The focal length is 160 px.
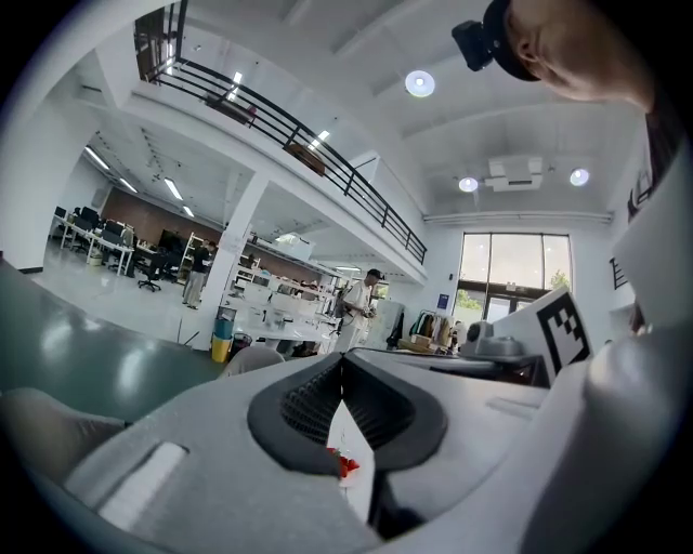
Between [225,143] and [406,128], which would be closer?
[225,143]

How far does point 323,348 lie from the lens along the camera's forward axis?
3.138 metres

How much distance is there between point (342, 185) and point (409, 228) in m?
2.382

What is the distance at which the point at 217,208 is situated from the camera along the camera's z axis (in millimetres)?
3560

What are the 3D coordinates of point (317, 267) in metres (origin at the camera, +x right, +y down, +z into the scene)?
(-0.457, -0.125, 2.697)

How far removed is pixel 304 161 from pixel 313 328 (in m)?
3.172

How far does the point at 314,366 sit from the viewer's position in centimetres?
8.6

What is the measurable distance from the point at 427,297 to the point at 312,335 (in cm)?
368.5

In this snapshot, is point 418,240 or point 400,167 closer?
point 400,167

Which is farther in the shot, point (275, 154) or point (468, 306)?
point (468, 306)

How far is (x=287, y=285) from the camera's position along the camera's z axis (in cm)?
234.7

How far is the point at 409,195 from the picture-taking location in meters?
4.449

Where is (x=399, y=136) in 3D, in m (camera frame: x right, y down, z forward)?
(1.391, -3.590, 3.370)

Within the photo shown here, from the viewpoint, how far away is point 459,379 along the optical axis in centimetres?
6.2

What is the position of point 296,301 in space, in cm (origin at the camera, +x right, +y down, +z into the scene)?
(-76.9, 41.0, 248.9)

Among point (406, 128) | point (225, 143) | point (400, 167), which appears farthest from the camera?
point (400, 167)

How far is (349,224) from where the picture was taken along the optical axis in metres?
2.829

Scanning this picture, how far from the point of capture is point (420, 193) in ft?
15.031

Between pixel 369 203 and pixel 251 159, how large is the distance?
2369 millimetres

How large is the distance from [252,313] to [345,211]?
2.300 metres

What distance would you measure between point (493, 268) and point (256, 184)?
234.21 inches

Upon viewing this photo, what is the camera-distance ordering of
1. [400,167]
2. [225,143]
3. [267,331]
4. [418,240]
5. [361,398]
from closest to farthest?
1. [361,398]
2. [225,143]
3. [267,331]
4. [400,167]
5. [418,240]

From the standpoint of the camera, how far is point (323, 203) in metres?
2.434
